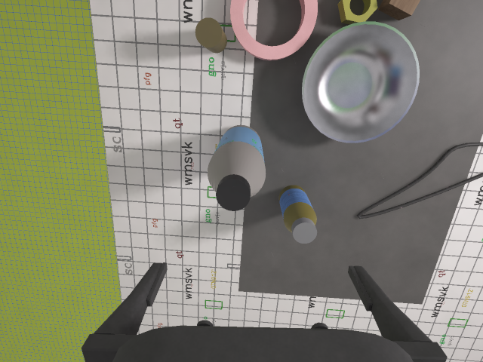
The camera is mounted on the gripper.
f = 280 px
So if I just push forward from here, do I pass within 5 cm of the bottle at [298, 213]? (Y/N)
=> N
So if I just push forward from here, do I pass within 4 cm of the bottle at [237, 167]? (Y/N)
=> Y
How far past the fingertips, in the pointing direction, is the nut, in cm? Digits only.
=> 28.6
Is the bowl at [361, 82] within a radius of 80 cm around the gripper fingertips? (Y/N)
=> Y
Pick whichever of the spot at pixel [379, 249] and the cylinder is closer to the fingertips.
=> cylinder
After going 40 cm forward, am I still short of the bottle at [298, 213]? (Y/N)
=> N
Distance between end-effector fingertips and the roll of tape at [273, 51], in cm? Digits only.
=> 30.5
